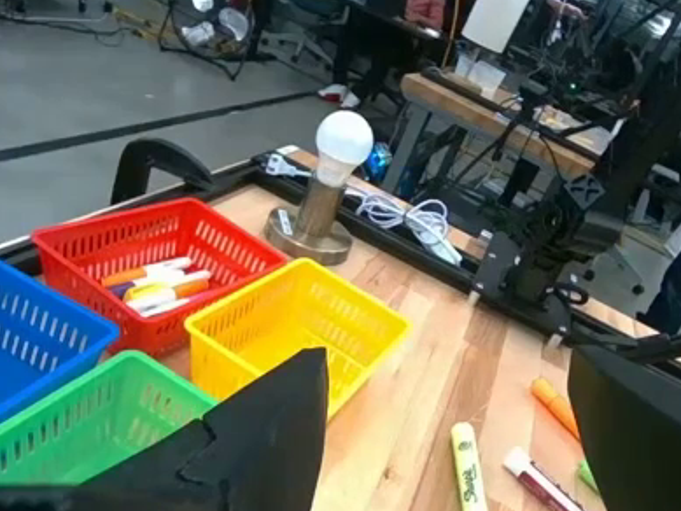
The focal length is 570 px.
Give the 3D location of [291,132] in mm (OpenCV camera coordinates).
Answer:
(-308, -801, 3785)

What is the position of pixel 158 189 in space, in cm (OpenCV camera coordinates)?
(-19.6, -7.1, 64.5)

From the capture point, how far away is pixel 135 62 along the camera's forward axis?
3.876 m

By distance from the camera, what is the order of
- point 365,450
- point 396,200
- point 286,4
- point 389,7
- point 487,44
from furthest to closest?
point 286,4 > point 389,7 > point 487,44 > point 396,200 > point 365,450

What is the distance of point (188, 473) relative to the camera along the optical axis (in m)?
0.061

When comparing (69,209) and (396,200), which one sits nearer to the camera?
(396,200)

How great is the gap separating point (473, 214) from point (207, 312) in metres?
2.586

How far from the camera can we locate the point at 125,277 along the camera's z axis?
46.4 cm

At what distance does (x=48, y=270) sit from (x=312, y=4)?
4.945 metres

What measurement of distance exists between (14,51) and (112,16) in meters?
1.262

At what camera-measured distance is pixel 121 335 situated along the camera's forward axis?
376mm

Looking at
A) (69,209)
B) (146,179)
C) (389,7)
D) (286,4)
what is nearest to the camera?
(146,179)

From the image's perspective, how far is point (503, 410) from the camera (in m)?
0.498

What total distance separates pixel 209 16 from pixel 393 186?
2.881m

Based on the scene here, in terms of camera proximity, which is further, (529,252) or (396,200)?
(396,200)

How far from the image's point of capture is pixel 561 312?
66.0 cm

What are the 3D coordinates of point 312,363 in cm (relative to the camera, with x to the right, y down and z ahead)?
(-0.5, 1.8, 9.7)

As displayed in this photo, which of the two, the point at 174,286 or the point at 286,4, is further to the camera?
the point at 286,4

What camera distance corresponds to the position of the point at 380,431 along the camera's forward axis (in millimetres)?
425

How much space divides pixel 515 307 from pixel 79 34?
4.112m

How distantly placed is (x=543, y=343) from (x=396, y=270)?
19.1 cm

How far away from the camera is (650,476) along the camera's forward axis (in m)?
0.074

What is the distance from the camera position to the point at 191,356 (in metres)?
0.376
